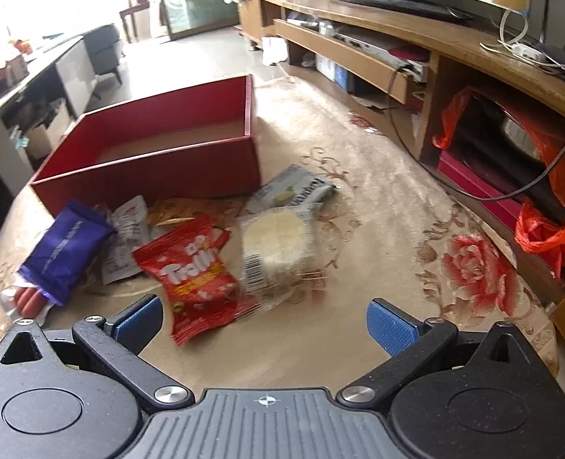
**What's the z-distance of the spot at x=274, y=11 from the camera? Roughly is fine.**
1178 mm

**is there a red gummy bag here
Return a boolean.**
true

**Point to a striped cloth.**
no striped cloth in this image

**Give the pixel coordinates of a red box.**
x=166, y=166

